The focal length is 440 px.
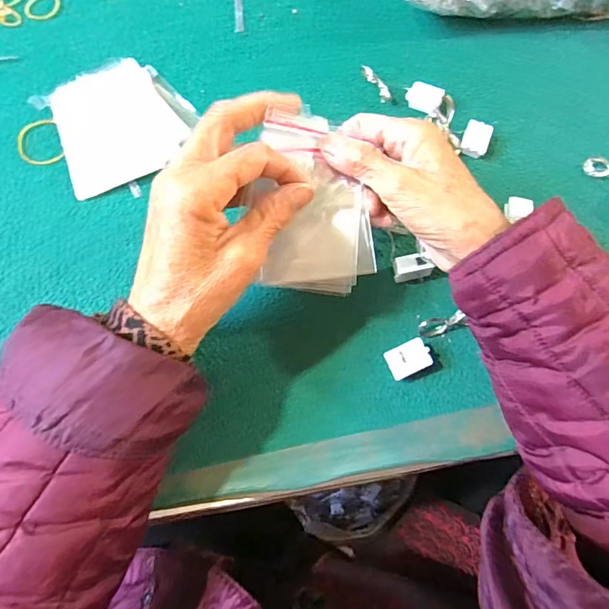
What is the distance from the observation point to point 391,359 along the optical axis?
295 mm

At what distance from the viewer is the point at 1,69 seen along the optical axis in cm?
38.5

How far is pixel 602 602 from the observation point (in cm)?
15.8

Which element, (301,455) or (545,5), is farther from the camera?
(545,5)

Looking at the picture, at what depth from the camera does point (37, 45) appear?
15.49 inches

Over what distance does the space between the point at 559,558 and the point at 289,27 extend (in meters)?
0.428

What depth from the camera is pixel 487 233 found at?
0.731 feet

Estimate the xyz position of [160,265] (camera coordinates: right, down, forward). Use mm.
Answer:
(-70, -21, 223)

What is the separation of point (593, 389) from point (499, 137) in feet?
0.721

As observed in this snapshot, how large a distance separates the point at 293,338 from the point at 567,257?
179mm

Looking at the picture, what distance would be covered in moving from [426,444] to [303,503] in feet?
1.523

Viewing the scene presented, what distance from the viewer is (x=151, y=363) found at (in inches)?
9.07

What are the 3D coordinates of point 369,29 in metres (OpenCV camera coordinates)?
(0.061, -0.257, 0.377)

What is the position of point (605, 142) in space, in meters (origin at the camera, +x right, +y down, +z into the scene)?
(0.254, -0.137, 0.336)

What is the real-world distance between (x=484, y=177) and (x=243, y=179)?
0.214 metres

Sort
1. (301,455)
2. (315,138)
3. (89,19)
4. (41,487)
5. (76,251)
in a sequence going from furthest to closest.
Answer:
(89,19) > (76,251) > (301,455) > (315,138) > (41,487)

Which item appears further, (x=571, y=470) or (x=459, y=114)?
(x=459, y=114)

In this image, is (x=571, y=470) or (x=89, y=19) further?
(x=89, y=19)

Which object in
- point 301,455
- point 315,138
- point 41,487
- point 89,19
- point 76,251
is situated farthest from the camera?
point 89,19

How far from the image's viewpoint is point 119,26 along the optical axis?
0.393 m

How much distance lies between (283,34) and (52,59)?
0.685 feet

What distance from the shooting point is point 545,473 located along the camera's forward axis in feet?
0.851

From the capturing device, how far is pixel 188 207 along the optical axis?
207 millimetres
